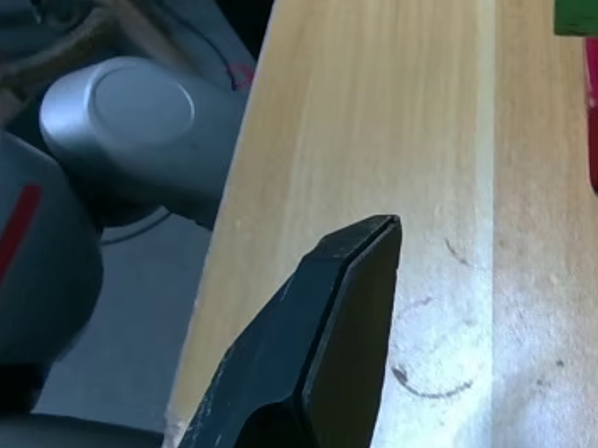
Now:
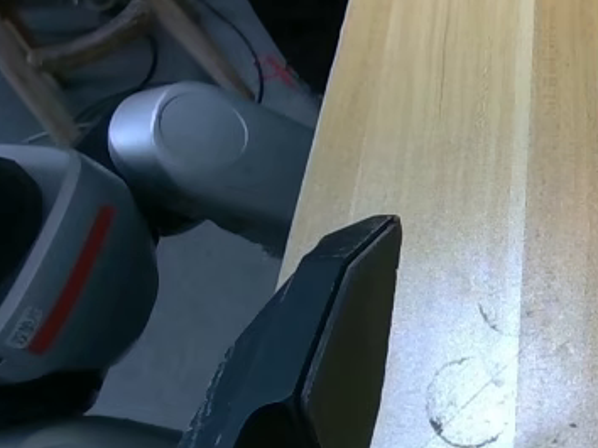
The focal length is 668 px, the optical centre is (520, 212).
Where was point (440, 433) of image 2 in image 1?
[404, 383]
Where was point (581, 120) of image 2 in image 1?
[553, 37]
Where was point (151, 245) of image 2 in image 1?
[93, 234]
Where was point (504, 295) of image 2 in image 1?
[473, 225]
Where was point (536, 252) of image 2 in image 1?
[508, 178]
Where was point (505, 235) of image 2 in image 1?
[473, 162]
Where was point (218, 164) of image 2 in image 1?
[170, 144]
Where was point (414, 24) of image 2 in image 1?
out of view
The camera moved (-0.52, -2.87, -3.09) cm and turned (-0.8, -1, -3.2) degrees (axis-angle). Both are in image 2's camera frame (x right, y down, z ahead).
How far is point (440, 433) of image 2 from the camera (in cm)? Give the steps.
In image 1: (404, 383)
Lens distortion: small
Without the rotation = (404, 383) rotated by (0.8, 1, 3.2) degrees = (407, 366)
Disparity in y = 366 - 433 = -67 px
Pixels from centre = 366 - 212 = 154 px
Depth = (focal length * move down - pixels from centre * move ahead) / disparity = (668 * (-2.87) - 154 * (-3.09)) / (-67) = (-1917.16 - (-475.86)) / (-67) = -1441.3 / (-67) = 21.5 cm
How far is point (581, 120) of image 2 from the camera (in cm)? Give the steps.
In image 1: (553, 37)
Lens distortion: small
Without the rotation = (553, 37) rotated by (0.8, 1, 3.2) degrees = (575, 29)
Disparity in y = 29 - 120 = -91 px
Pixels from centre = 29 - 212 = -183 px
Depth = (focal length * move down - pixels from centre * move ahead) / disparity = (668 * (-2.87) - (-183) * (-3.09)) / (-91) = (-1917.16 - 565.47) / (-91) = -2482.63 / (-91) = 27.3 cm
